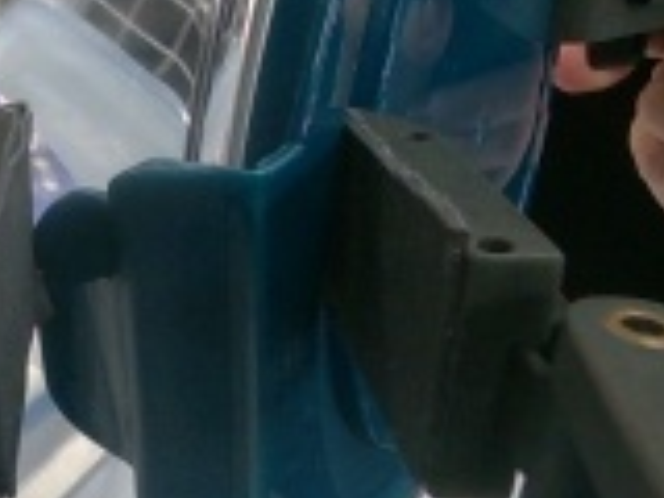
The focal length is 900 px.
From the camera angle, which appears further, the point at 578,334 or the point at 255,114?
the point at 255,114

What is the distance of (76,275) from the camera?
114mm

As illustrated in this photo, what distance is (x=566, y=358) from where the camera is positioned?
0.08 metres

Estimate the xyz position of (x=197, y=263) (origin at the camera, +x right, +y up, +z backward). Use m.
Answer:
(-0.016, -0.002, -0.108)

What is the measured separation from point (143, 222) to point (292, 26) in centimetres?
3.0

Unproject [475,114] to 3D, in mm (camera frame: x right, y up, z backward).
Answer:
(27, 27, -191)

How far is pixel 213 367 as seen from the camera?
0.12 metres

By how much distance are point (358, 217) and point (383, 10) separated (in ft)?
0.12

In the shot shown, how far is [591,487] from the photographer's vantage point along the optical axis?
0.262ft

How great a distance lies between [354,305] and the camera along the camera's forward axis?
4.45 inches

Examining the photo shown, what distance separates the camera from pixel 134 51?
0.12m

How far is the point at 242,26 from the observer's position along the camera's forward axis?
0.11 meters

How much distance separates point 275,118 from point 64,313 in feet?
0.13

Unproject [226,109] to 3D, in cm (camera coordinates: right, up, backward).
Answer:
(-1.3, 1.7, -11.2)

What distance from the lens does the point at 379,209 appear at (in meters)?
0.10

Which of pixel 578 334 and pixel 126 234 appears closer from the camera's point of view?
pixel 578 334

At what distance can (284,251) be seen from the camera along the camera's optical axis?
11.1 centimetres

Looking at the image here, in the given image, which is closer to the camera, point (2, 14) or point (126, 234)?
point (126, 234)

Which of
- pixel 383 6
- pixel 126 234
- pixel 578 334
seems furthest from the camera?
pixel 383 6

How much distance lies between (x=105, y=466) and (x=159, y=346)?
41.5cm

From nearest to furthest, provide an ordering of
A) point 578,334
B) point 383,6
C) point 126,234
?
point 578,334 → point 126,234 → point 383,6

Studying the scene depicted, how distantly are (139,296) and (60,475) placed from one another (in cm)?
38.9
